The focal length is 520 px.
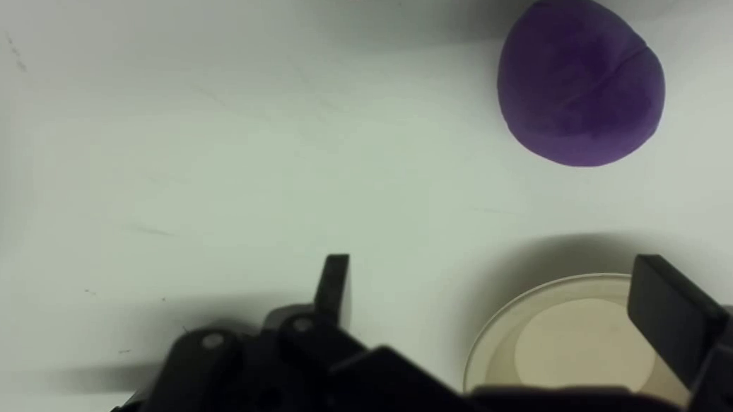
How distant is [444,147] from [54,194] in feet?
0.88

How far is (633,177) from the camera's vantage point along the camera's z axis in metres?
0.29

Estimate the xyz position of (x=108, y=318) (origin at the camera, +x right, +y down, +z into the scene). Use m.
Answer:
(-0.193, 0.084, 0.396)

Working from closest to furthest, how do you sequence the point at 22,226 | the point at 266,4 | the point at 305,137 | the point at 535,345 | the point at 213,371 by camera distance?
1. the point at 213,371
2. the point at 266,4
3. the point at 305,137
4. the point at 535,345
5. the point at 22,226

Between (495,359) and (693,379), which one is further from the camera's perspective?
(495,359)

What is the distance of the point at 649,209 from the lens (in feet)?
0.98

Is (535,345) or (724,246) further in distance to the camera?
(535,345)

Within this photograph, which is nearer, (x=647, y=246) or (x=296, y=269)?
(x=647, y=246)

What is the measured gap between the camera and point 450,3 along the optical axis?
279mm

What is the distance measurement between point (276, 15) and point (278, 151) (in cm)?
8.0

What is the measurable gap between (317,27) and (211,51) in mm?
66

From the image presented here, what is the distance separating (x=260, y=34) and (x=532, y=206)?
190 mm

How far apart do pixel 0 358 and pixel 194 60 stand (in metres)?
0.31

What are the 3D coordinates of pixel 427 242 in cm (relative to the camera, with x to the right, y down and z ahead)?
(3.9, 2.3, 33.1)

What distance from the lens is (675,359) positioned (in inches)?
5.16

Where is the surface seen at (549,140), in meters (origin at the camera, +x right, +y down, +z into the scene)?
(0.080, -0.029, 0.224)

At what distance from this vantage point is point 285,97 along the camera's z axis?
31.3 cm

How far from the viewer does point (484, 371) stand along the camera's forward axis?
0.33m

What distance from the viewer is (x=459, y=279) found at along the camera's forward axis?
33.7 cm

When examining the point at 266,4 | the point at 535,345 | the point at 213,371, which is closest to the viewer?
the point at 213,371

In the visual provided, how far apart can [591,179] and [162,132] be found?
0.27 meters

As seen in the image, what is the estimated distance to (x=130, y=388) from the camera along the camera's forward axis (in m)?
0.42

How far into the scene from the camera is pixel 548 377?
348 millimetres
